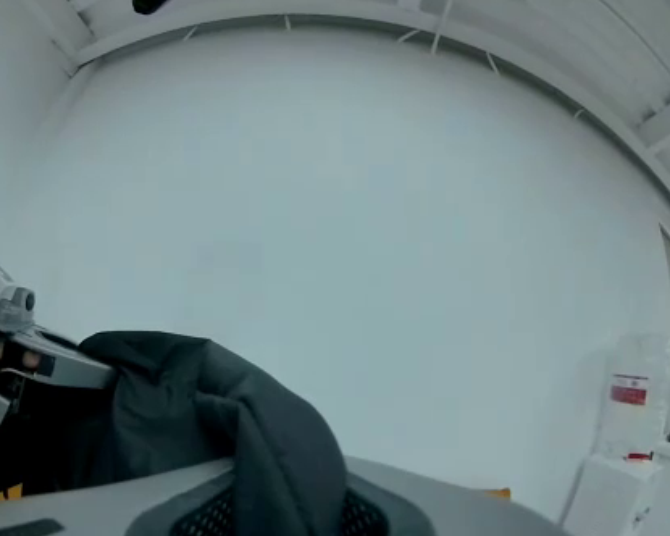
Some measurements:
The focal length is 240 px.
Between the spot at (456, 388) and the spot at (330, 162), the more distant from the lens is the spot at (330, 162).
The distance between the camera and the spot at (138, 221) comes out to 25 inches.
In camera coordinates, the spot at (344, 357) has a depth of 24 inches.
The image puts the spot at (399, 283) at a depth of 27 inches.
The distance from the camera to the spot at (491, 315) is 27 inches.
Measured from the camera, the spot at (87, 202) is 26 inches away.
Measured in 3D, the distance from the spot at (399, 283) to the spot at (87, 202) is 44 inches.
